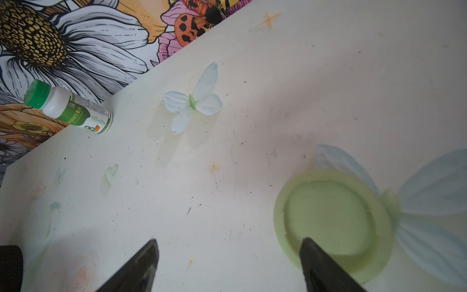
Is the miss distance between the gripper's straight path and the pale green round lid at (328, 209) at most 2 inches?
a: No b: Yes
a
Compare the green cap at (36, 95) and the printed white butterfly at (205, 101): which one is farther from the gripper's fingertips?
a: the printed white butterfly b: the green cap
b
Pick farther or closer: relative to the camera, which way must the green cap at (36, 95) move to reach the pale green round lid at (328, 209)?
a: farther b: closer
b
